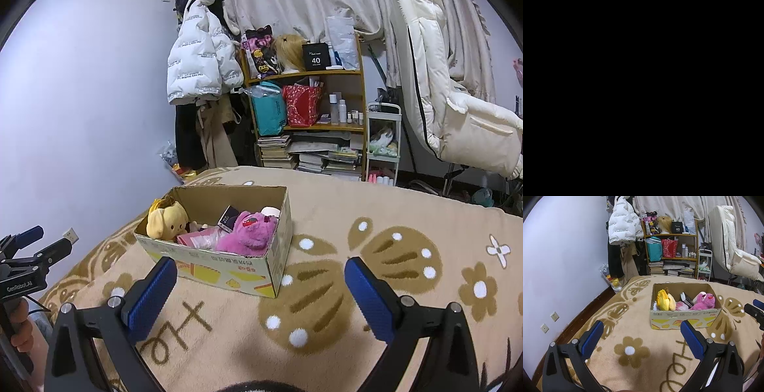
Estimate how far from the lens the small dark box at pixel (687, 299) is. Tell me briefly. Looks like 13.2 inches.
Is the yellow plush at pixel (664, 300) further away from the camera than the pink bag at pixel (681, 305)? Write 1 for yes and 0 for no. 0
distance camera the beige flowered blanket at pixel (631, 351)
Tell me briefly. Close to 10.3 inches.
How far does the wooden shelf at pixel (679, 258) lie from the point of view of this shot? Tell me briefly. 42.7 inches or so.
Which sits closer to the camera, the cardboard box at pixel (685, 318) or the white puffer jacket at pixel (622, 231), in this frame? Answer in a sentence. The cardboard box is nearer.
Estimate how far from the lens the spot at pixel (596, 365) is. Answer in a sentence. The depth is 8.6 inches.
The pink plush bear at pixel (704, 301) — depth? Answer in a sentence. It's about 10.6 inches away.
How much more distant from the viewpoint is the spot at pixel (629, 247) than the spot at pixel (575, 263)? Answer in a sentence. The gap is 10.4 inches.
